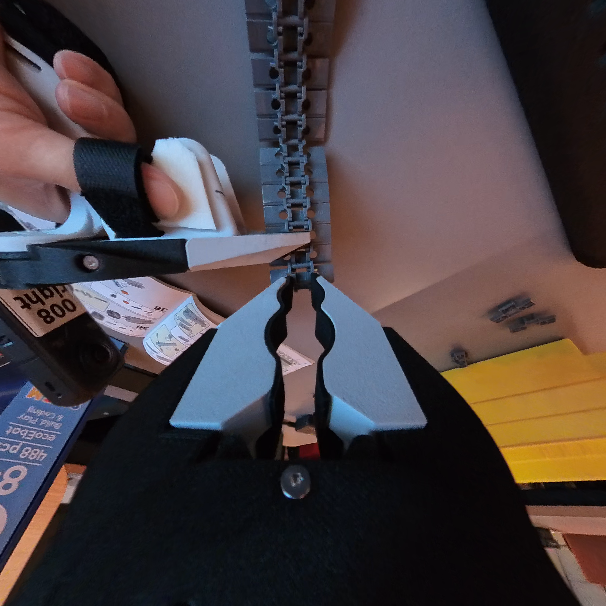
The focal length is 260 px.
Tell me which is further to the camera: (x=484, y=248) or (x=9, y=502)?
(x=9, y=502)

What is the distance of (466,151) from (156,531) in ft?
0.686

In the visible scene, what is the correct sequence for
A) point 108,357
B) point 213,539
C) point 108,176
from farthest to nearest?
point 108,357 > point 108,176 > point 213,539

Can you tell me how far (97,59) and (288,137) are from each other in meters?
0.095

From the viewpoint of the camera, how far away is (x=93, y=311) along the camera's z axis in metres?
0.287

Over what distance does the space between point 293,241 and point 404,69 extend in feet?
0.330

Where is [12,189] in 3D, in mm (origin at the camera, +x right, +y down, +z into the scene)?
(-128, -50, 114)

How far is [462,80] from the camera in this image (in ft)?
0.426

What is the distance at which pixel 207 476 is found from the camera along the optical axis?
5.1 centimetres

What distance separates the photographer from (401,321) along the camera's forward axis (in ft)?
0.919

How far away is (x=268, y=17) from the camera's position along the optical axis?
110 mm

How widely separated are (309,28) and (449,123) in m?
0.087

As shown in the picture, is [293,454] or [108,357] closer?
[108,357]

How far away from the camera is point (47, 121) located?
4.42 inches

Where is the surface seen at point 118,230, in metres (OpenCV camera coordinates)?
(-0.083, -0.033, 0.116)

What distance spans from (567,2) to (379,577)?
0.187 metres

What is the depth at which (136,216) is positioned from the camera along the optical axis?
0.360 ft

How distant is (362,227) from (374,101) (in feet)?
0.254

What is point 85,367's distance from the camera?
0.525 feet

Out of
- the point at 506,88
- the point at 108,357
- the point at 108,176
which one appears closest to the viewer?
the point at 108,176

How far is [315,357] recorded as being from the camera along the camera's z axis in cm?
34.9

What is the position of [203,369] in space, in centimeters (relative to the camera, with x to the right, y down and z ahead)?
(-3.0, 2.0, 7.9)

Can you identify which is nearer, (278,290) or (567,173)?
(278,290)
